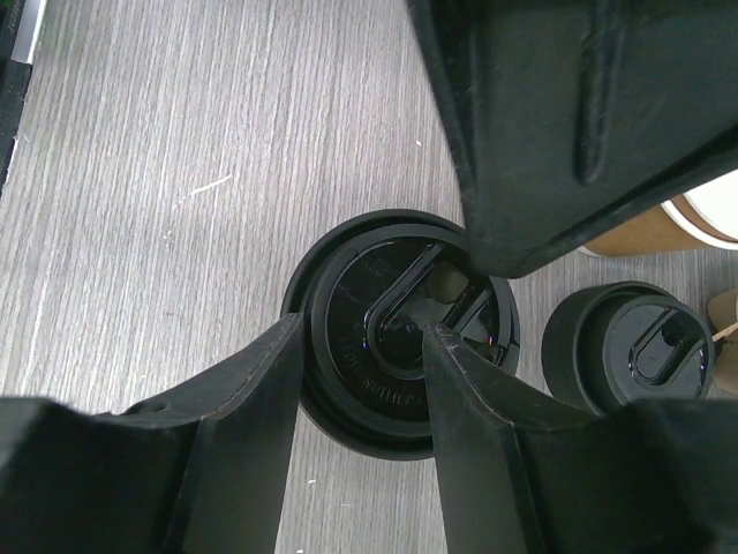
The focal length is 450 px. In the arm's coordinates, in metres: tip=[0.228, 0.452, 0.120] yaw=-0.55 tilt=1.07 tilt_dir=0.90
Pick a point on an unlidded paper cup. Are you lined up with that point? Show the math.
Unlidded paper cup: pixel (700, 218)
Where the gripper would land if it went straight down: (362, 331)
Gap right in the image: about 0.146 m
Gap up in the image: about 0.051 m
Image right, in the arm's axes = (cos(yaw), sin(yaw)) = (cos(-0.55), sin(-0.55)) = (0.853, -0.523)
Image up, in the arm's axes = (-sin(yaw), cos(yaw)) = (0.523, 0.853)
Move = gap right * image right + gap up * image up = 0.146 * (0.853, -0.523) + 0.051 * (0.523, 0.853) = (0.151, -0.033) m
New position = tip + move = (0.228, 0.452) + (0.151, -0.033) = (0.379, 0.419) m
Distance to move = sqrt(0.151^2 + (-0.033)^2) = 0.155 m
Lined up (within 0.02 m)? 0.155 >= 0.02, so no
